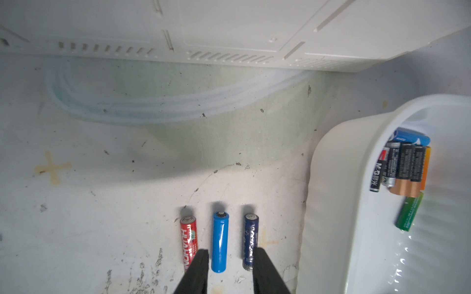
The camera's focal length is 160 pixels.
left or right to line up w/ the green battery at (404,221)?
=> It's right for the green battery at (404,221).
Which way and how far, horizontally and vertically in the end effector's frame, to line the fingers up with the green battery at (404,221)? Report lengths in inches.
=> The in-plane displacement from the gripper axis to the green battery at (404,221) amounts to 7.4 inches to the right and 2.0 inches down.
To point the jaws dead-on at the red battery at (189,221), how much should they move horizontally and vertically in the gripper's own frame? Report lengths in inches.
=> Aligning the claw with the red battery at (189,221) in gripper coordinates takes 1.4 inches to the left and 0.8 inches down.
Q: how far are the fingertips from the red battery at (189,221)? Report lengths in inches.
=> Estimated at 2.2 inches.
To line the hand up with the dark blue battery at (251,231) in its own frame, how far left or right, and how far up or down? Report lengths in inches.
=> The alignment correction needed for the dark blue battery at (251,231) in the end effector's frame is 0.7 inches to the right and 1.3 inches down.
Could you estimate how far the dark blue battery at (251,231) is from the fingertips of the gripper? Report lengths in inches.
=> The fingertips are 2.2 inches from the dark blue battery at (251,231).
